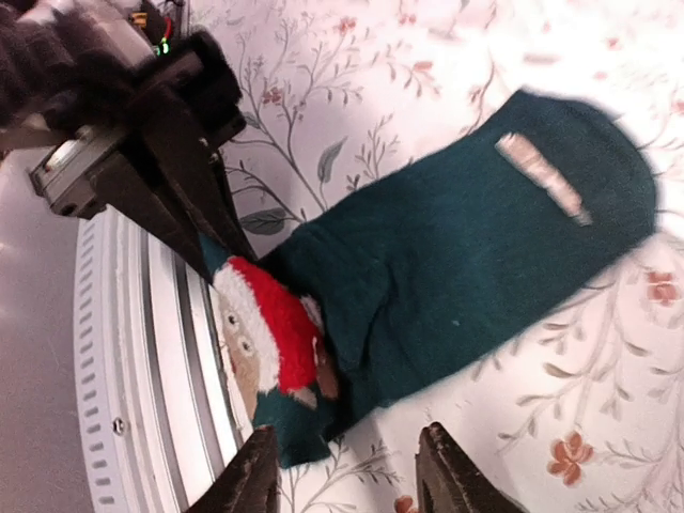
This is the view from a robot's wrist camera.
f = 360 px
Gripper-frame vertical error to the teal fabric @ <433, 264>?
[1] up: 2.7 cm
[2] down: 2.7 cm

1

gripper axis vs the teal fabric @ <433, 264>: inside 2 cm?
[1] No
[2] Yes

1

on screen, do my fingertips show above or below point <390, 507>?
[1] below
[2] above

2

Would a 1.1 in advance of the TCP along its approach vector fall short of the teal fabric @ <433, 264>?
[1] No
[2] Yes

2

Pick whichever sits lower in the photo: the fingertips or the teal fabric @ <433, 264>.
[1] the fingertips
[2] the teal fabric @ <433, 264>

1

